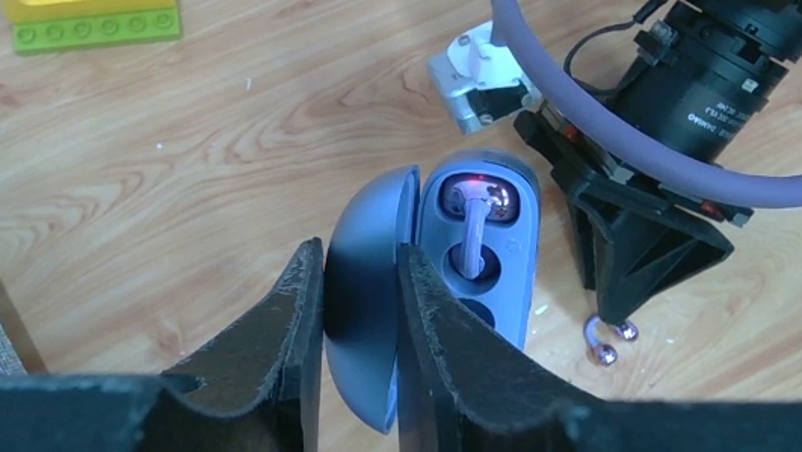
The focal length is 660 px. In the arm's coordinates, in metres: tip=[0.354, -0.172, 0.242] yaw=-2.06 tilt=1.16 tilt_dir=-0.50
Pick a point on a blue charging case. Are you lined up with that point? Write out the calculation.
Blue charging case: at (391, 216)
Going straight down, the gripper lands at: (363, 257)
Offset right in the picture ≈ 0.004 m
Offset up in the picture ≈ 0.005 m
Picture right, in the arm's axes = (cos(yaw), sin(yaw)) = (cos(-2.06), sin(-2.06)) = (-0.470, -0.883)
Picture up, in the arm's axes = (-sin(yaw), cos(yaw)) = (0.883, -0.470)
Move = offset right × picture right + offset up × picture up = 0.004 × (-0.470, -0.883) + 0.005 × (0.883, -0.470) = (0.003, -0.006) m
Target = tip + move = (0.354, -0.172) + (0.003, -0.006) = (0.357, -0.178) m
Length of the move = √(0.003² + (-0.006)²) = 0.007 m
Lined up (within 0.02 m)? 0.007 < 0.02, so yes
